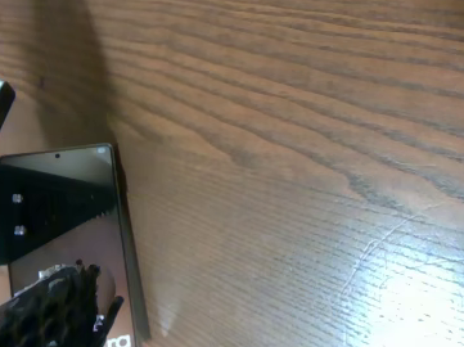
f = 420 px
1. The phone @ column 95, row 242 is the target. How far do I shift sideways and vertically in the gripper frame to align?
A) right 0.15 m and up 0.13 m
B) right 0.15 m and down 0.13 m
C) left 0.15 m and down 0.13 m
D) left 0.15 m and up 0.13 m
C) left 0.15 m and down 0.13 m
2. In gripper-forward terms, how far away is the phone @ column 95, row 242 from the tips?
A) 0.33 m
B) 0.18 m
B) 0.18 m
